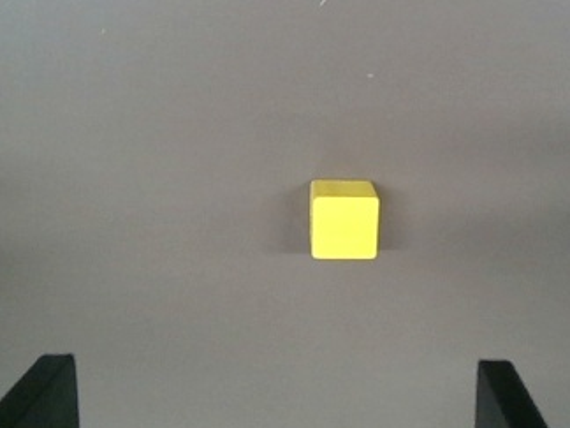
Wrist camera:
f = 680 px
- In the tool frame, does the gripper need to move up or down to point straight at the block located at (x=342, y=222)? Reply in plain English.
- The gripper should go down.
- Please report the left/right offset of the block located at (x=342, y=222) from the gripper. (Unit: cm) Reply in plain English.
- Probably 2.5 cm right.
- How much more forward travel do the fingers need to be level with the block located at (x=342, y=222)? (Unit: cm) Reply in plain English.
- Close to 34.8 cm.
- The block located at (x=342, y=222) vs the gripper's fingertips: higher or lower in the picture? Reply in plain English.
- The block located at (x=342, y=222) is higher in the picture.
